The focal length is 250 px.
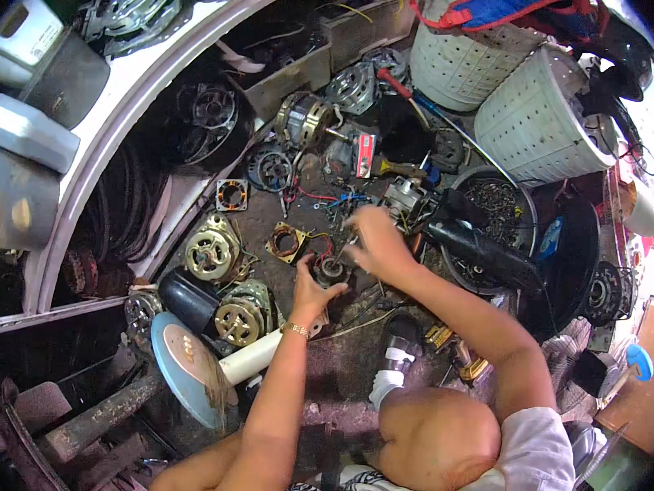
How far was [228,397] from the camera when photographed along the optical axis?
0.440m

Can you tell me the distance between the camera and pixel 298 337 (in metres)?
0.409

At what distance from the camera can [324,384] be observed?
0.593 meters

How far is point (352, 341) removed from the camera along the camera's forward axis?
597mm

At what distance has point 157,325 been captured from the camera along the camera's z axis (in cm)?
38.0

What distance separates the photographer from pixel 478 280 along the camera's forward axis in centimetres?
52.0

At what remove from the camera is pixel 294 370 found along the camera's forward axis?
0.364m

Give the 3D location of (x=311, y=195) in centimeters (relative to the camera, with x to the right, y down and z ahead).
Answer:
(-3.6, -11.9, 59.7)

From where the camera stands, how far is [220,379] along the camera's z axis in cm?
44.4

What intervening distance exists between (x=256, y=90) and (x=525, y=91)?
539 mm

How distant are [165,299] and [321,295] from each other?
37.8cm

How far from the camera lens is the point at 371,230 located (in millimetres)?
378

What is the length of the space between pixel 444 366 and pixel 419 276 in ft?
1.298

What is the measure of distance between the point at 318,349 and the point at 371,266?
1.083 ft

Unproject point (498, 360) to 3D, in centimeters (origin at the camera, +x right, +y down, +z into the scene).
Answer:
(24.4, 16.3, 27.0)

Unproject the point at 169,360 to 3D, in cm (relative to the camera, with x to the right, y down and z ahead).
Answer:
(-27.3, 20.1, 34.5)

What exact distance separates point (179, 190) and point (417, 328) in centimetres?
67.0
